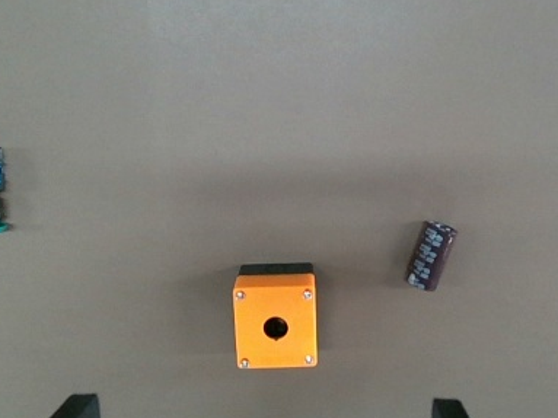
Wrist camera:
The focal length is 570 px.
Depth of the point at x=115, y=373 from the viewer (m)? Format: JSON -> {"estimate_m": 0.582}
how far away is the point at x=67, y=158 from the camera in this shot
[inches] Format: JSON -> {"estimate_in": 20.9}
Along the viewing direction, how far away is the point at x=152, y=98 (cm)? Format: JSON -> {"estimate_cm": 51.4}
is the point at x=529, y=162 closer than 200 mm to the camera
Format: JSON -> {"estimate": false}
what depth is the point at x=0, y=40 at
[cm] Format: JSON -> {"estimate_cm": 50.6}
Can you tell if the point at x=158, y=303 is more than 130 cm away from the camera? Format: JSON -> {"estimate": false}
